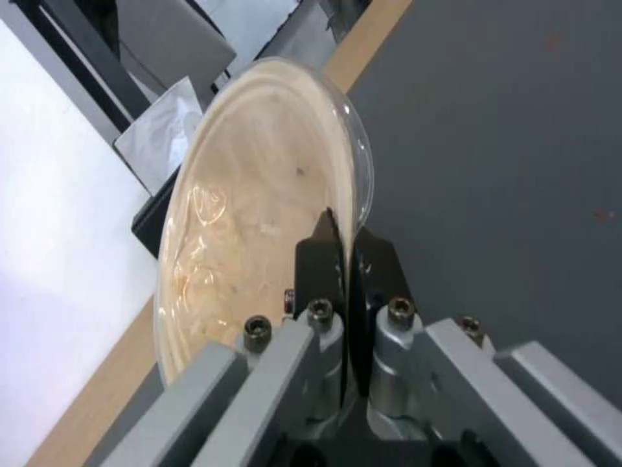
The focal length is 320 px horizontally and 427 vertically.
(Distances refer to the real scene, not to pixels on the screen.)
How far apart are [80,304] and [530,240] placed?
0.615 meters

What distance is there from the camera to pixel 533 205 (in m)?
0.155

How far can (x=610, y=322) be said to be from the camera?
0.110 m

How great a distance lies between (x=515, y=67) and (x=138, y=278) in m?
0.578

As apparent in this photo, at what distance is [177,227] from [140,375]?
24.4 cm

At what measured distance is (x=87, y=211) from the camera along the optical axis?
20.04 inches

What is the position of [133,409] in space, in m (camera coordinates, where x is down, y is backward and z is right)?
(0.138, -0.329, -0.188)

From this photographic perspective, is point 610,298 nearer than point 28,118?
Yes

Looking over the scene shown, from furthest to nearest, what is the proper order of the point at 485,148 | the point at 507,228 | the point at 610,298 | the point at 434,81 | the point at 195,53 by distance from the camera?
the point at 195,53, the point at 434,81, the point at 485,148, the point at 507,228, the point at 610,298

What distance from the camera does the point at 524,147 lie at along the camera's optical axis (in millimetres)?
179

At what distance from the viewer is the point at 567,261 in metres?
0.130

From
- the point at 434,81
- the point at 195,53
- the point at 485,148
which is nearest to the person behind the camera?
the point at 485,148

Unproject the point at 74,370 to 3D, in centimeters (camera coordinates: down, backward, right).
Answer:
(16.7, -51.7, -39.6)

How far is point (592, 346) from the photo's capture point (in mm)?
110

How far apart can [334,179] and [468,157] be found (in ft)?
0.388

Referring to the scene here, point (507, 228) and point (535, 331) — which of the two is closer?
point (535, 331)

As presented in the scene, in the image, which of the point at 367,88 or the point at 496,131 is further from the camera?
the point at 367,88

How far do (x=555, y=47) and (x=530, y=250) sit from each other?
13.6 centimetres

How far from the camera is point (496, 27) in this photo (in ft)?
0.908

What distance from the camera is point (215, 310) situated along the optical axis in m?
0.196

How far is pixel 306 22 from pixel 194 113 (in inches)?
109.71

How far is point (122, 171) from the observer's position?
1.738ft

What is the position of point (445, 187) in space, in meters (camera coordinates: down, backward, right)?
(-0.024, -0.204, 0.087)
